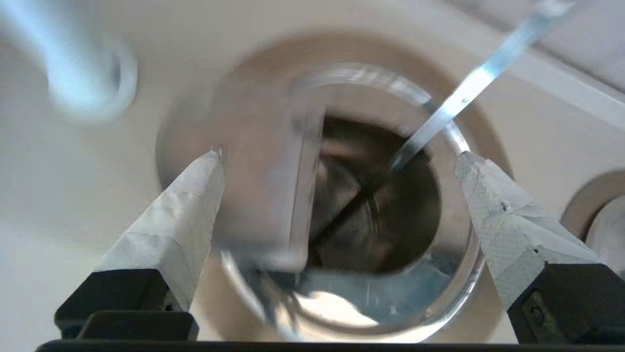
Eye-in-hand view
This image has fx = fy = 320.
the spot at pixel [372, 271] depth from viewpoint (millimetres) = 261
the spot at pixel [30, 302] distance from viewpoint (millimetres) = 200
the spot at pixel [0, 129] depth estimate (millimetres) = 220
relative depth the spot at pixel [456, 264] wrt the spot at pixel [89, 206] (millimetres) = 58
the spot at pixel [315, 252] camera range (millimetres) = 253
